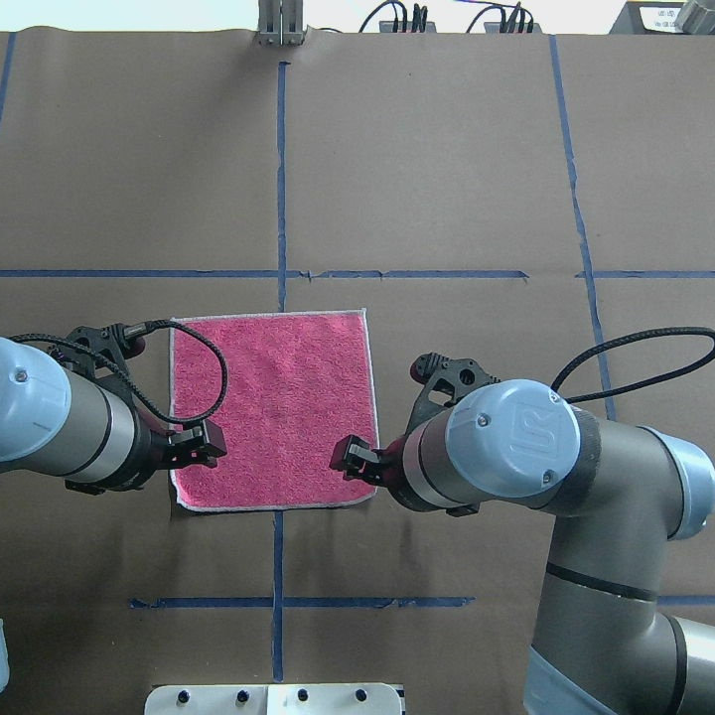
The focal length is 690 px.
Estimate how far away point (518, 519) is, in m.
0.79
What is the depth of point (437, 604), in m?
0.76
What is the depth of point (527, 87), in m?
1.00
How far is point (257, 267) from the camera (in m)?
0.90
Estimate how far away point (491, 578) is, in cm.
76.7
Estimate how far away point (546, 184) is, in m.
0.95
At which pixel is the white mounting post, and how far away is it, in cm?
(273, 698), 69.0 cm
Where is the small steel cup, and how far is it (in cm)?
(695, 17), 107.7 cm
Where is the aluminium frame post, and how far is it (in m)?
(280, 23), 0.991 m
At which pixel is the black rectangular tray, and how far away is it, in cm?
(636, 18), 110.4 cm
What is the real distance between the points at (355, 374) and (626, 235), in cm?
42.0
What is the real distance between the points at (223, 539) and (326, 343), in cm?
26.5
